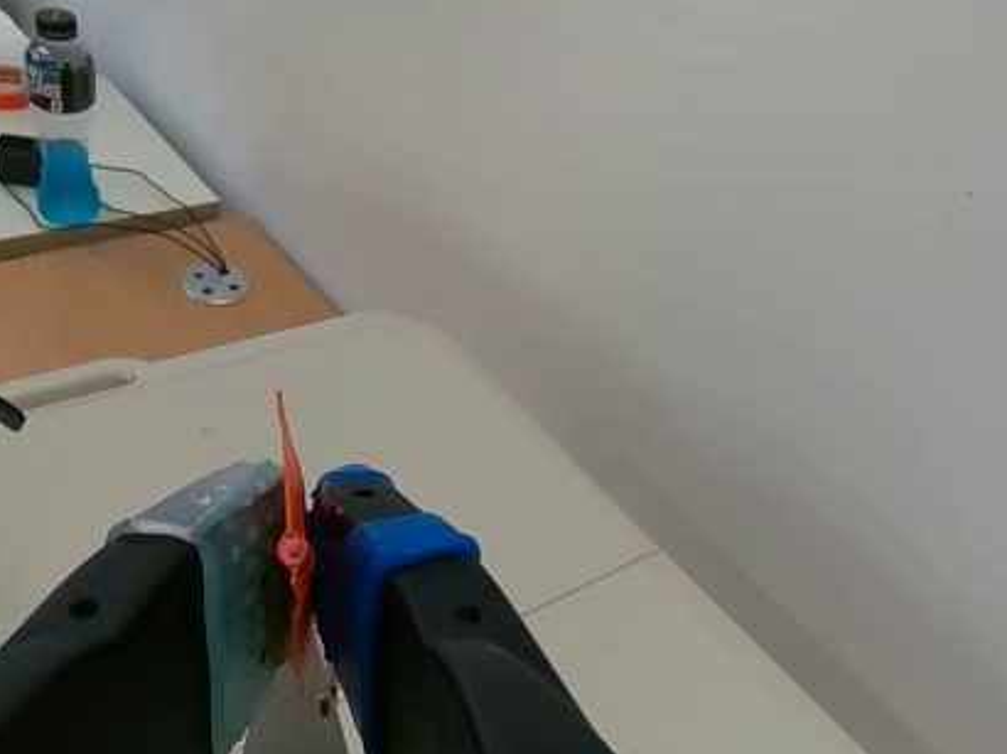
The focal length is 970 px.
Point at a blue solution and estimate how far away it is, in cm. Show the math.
Pixel: (69, 192)
Edge pixels: (68, 141), (68, 224)
Apparent size = 224 - 141 = 83 px
True size ≈ 8.9 cm
Distance = focal length × true size / apparent size = 970 × 8.9 / 83 = 104.0 cm
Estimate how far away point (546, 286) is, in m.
0.79
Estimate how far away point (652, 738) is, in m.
0.49
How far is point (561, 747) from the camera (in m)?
0.07
